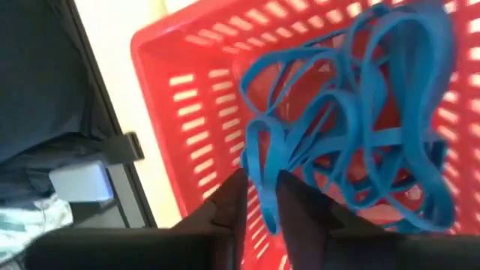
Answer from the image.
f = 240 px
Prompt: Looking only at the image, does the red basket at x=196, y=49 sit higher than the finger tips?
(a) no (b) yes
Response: (b) yes

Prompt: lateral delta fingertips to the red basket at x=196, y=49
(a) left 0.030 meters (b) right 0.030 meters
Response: (a) left 0.030 meters

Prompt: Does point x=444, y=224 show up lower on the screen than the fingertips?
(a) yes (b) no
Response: (a) yes

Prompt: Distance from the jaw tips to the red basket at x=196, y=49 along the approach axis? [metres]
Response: 0.016 meters

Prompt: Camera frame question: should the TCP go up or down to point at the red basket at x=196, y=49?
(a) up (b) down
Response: (a) up

